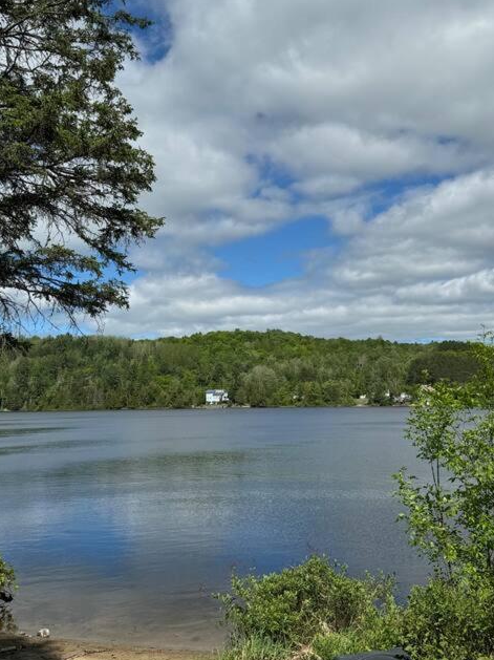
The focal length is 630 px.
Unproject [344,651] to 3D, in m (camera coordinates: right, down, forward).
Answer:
(1.23, 4.04, 7.85)

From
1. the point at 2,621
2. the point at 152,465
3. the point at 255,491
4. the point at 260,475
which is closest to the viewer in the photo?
the point at 2,621

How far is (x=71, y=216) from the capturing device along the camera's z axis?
9227mm

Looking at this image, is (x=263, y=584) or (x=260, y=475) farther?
(x=260, y=475)

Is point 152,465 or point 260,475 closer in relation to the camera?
point 260,475

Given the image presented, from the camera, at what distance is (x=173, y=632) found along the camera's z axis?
49.7 feet

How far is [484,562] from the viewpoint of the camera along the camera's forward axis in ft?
27.2

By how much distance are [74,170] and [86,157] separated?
35cm

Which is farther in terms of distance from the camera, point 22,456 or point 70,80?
point 22,456

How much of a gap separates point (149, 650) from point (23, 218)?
9.55 m

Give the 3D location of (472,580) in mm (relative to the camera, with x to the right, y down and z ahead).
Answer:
(2926, 3253, 8108)

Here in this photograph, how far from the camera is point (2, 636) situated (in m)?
13.6

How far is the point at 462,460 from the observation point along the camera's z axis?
345 inches

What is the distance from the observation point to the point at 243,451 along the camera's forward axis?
65438mm

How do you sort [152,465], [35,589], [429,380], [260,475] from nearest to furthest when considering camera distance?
[429,380] → [35,589] → [260,475] → [152,465]

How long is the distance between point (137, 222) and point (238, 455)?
5340cm

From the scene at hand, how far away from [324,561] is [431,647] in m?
4.86

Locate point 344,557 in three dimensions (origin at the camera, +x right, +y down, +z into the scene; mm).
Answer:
(3403, 7942, 21818)

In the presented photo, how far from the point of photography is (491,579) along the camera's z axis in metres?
7.96

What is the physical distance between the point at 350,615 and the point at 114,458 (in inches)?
2077

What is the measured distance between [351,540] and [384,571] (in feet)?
14.3

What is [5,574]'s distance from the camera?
15.6 meters

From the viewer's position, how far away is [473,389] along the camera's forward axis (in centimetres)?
959
